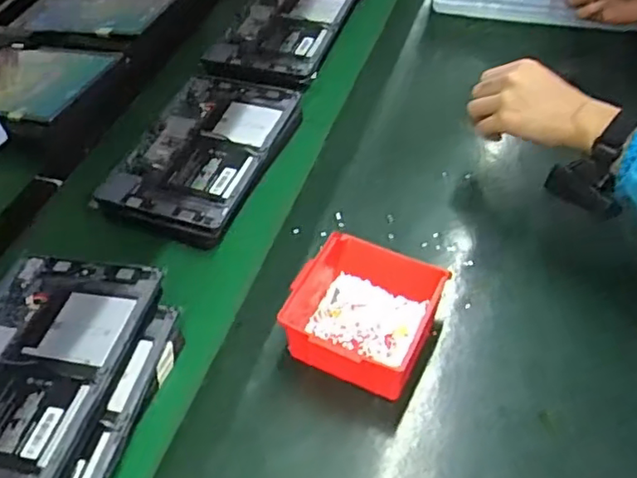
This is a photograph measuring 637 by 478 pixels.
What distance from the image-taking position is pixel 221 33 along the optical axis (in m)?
1.010

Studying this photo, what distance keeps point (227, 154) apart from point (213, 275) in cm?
18.4

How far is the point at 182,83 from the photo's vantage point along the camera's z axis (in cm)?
89.8

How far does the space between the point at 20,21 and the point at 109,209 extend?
1.798 feet

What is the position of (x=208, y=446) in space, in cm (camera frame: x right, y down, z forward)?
(-9.5, 17.9, 53.8)

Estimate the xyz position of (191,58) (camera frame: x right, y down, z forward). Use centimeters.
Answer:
(-19.8, -28.1, 97.2)

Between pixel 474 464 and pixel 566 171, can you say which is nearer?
pixel 474 464

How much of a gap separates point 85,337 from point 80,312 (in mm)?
33

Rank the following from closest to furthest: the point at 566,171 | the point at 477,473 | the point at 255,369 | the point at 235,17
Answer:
the point at 477,473, the point at 255,369, the point at 566,171, the point at 235,17

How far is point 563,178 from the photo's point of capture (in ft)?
2.152

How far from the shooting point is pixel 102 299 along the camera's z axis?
1.969ft

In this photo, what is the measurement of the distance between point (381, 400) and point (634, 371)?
0.230m

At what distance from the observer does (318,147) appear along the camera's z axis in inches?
31.61

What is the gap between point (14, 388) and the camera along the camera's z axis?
0.540m

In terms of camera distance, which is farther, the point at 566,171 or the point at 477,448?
the point at 566,171

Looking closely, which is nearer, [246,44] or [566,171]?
[566,171]

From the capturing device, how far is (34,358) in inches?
22.12

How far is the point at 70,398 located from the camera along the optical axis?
522 millimetres

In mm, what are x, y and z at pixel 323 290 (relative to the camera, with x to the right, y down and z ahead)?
(5, 51, 630)

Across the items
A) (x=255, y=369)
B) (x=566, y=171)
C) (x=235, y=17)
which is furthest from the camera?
(x=235, y=17)

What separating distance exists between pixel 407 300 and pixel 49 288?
35.7 centimetres

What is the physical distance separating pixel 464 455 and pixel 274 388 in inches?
6.97

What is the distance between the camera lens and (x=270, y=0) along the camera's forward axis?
41.99 inches
